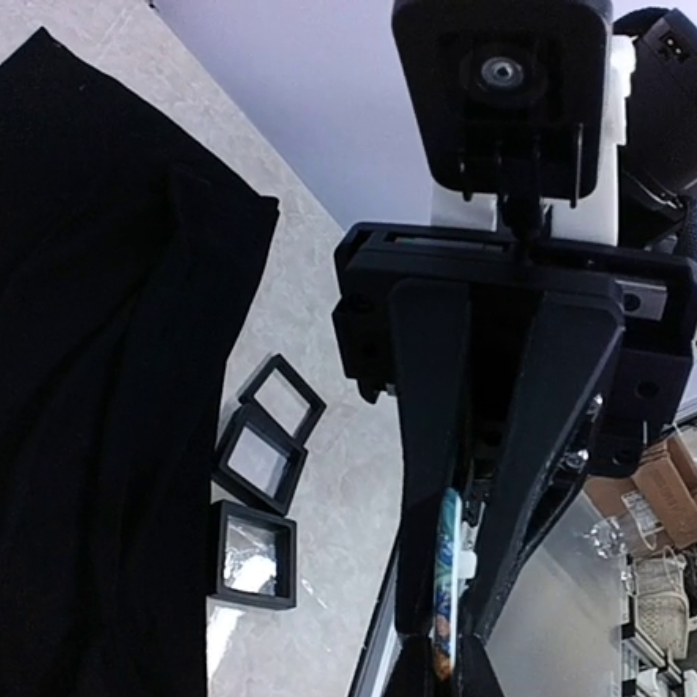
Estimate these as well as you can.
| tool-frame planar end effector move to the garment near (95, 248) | 26 cm left / 2 cm up |
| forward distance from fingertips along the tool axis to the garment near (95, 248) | 31 cm |
